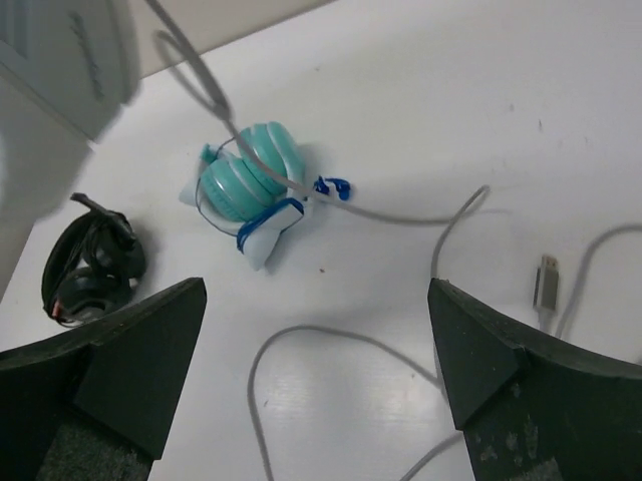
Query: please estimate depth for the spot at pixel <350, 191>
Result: 44.3 centimeters
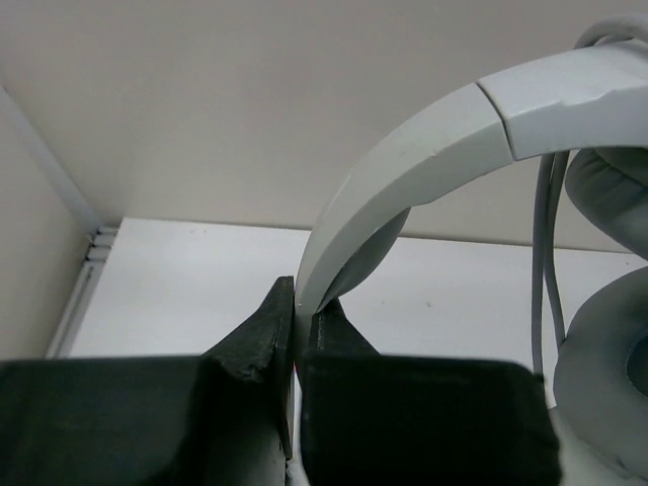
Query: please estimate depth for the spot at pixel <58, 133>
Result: 59.2 centimeters
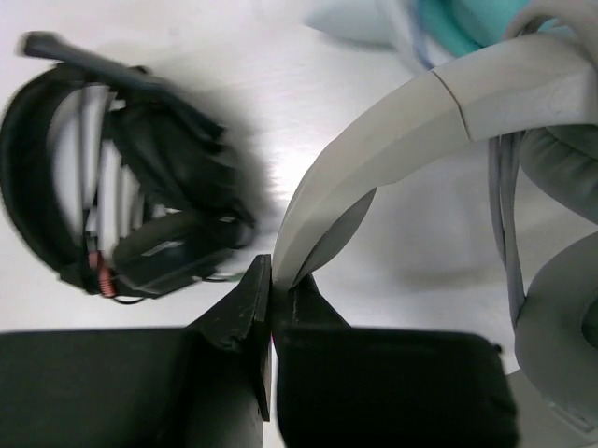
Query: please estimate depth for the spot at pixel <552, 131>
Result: 9.3 centimeters
